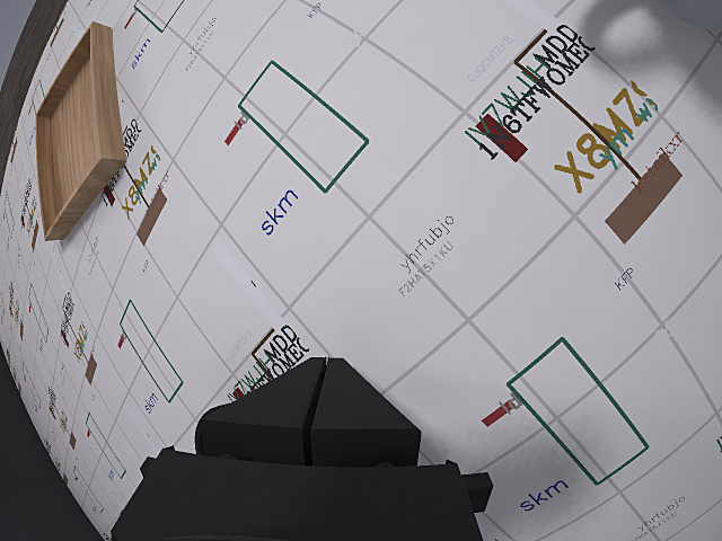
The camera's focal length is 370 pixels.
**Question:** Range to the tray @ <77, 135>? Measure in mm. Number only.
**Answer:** 222

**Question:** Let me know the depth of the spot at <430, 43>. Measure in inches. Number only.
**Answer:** 4.8

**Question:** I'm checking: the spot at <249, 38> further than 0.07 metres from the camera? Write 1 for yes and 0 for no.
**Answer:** 1

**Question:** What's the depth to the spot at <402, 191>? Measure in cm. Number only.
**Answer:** 13.5

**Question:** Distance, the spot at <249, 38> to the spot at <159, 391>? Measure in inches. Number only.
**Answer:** 8.6

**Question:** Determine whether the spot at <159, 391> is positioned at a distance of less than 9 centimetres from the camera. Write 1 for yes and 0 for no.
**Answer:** 0

